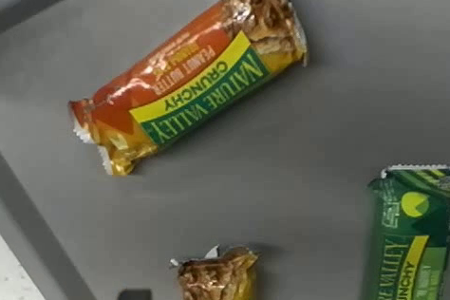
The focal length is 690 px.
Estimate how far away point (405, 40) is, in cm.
34.5
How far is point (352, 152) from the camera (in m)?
0.37
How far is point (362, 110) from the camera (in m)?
0.36
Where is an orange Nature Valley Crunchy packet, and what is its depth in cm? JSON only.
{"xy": [238, 45], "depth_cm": 32.3}
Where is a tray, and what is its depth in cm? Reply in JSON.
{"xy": [441, 78], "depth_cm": 35.3}
